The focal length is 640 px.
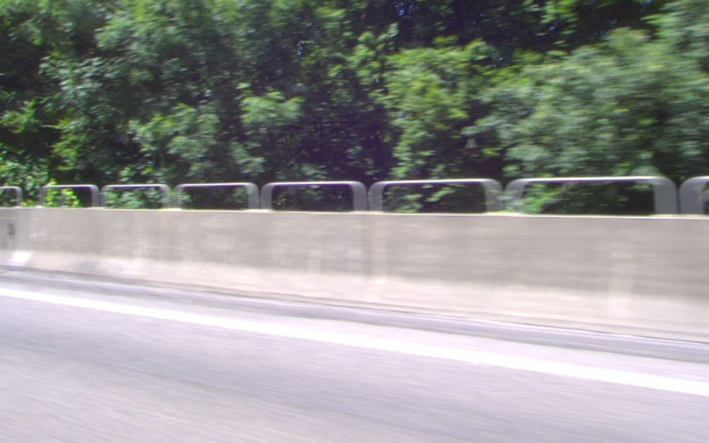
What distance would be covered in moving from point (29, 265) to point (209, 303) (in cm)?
545

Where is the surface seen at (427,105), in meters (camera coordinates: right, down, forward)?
(2.03, -3.07, 17.63)

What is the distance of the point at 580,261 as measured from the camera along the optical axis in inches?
280

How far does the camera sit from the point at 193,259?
33.6ft

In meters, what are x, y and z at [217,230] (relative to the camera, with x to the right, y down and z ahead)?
(-2.11, 0.13, 9.97)

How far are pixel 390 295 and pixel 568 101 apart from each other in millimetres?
5691

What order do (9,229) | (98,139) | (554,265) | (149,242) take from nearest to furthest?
(554,265), (149,242), (9,229), (98,139)

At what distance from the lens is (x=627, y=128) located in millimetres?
10430

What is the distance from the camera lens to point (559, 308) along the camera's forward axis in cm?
711

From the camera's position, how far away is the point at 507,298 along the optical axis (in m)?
7.47

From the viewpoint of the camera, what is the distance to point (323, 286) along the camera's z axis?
8780mm

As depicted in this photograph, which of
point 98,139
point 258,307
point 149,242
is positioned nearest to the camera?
point 258,307

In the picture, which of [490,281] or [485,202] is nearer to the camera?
[490,281]

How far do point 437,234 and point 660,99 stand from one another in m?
5.82

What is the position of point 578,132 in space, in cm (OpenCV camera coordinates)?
(472, -182, 1351)

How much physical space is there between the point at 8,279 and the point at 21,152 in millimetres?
11318

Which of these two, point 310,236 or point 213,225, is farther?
point 213,225

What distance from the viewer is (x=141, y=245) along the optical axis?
10.9 m

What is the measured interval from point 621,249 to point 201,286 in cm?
605

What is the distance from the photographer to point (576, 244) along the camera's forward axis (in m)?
7.15

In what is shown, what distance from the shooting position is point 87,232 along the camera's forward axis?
461 inches

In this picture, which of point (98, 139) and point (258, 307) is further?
point (98, 139)

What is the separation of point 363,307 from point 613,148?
569 cm
